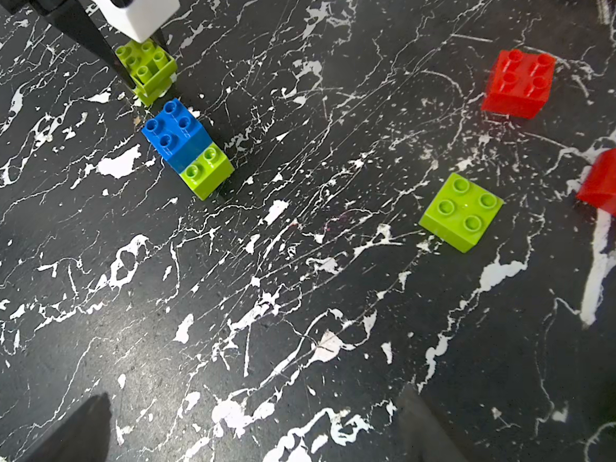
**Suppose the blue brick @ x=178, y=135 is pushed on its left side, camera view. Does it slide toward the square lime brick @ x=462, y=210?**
yes

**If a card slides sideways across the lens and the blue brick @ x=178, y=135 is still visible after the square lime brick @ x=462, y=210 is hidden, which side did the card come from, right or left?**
right

